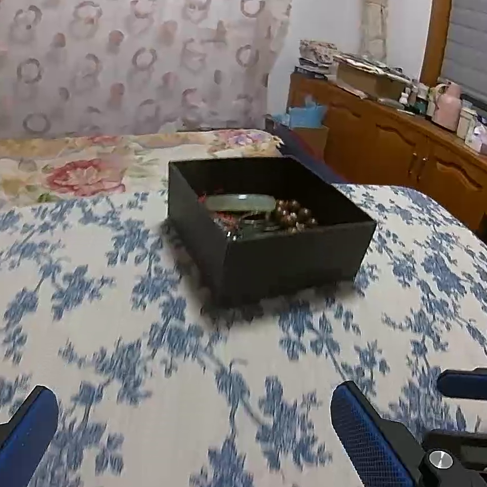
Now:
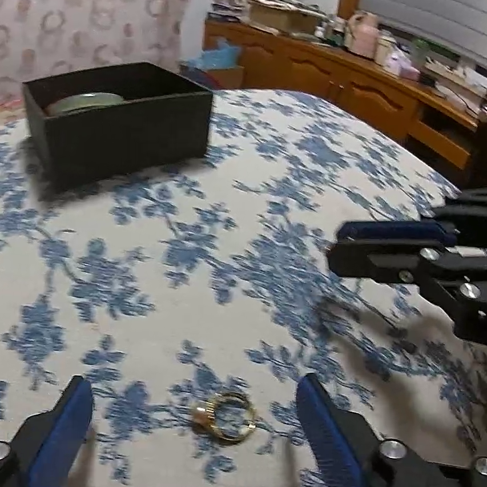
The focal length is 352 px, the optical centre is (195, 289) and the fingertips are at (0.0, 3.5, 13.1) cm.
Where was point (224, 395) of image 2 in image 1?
out of view
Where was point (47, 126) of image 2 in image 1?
[229, 247]
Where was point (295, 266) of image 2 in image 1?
[434, 414]
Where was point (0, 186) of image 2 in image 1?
[151, 284]
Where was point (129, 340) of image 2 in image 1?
out of view
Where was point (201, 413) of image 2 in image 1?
out of view
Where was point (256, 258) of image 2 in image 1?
[406, 406]
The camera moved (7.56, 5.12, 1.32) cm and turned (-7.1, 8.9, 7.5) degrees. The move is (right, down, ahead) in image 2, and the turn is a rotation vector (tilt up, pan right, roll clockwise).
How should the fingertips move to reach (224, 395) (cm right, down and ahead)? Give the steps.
Match in image 1: out of view, so can't triangulate
Estimated depth ≈ 14.0 cm
Right of the camera ≈ 1.2 cm
Down from the camera ≈ 4.4 cm
From the fingertips = (right, down, depth) − fingertips = (1.2, 4.4, 14.0) − (0.0, 3.5, 13.1) = (1.2, 0.9, 0.9) cm
Would the fingertips close on that exact spot? maybe
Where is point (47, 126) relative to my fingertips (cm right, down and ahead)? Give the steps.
Match in image 1: (229, 247)
Lens distortion: too large to triangulate
Estimated depth ≈ 18.7 cm
Right of the camera ≈ -9.2 cm
Down from the camera ≈ -10.1 cm
From the fingertips = (right, down, depth) − fingertips = (-9.2, -10.1, 18.7) − (0.0, 3.5, 13.1) = (-9.2, -13.6, 5.6) cm
Would the fingertips close on that exact spot? no
